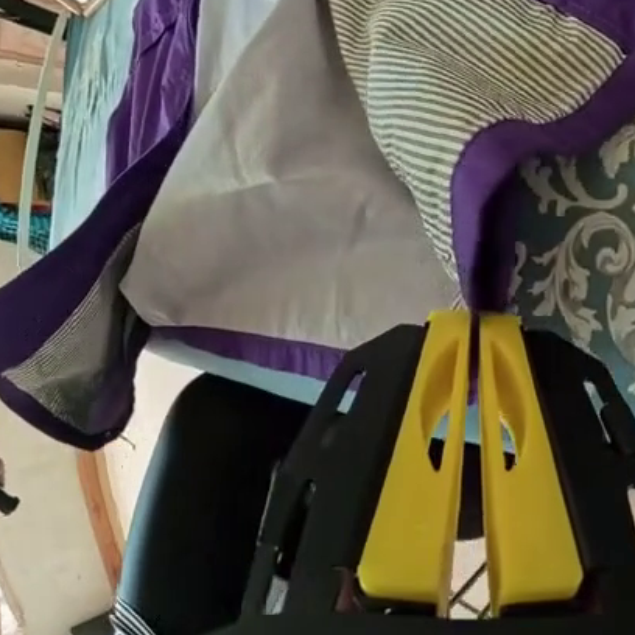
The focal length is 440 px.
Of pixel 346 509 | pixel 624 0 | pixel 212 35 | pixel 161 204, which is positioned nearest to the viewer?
pixel 346 509

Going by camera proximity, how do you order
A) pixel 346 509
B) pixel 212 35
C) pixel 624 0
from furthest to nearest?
pixel 212 35 > pixel 624 0 > pixel 346 509

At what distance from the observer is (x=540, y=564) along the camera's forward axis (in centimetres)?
5.4

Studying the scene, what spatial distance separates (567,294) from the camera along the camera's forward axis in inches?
6.71

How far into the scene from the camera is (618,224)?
152mm

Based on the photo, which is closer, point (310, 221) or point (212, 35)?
point (310, 221)

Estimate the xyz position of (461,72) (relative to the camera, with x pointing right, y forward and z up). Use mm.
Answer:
(58, 172, 112)

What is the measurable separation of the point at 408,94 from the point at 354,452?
0.533 ft

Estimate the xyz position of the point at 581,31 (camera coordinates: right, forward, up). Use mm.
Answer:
(110, 149, 135)

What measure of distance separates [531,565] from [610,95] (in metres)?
0.185

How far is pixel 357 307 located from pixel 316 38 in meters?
0.179

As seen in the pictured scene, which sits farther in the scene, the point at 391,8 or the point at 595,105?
the point at 391,8

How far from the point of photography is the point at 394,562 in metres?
0.061

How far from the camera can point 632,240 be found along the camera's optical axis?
0.147m

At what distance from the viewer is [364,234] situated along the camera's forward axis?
0.249m

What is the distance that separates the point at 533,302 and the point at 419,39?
0.145m

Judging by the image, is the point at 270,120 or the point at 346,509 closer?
the point at 346,509

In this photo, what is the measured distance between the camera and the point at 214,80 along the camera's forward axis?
1.316ft

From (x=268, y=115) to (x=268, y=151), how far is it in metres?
0.025

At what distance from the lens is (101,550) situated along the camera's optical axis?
2.870 metres

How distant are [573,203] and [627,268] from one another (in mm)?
39

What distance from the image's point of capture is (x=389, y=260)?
243 mm

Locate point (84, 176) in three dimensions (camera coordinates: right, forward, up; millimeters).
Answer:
(-470, 803, 264)
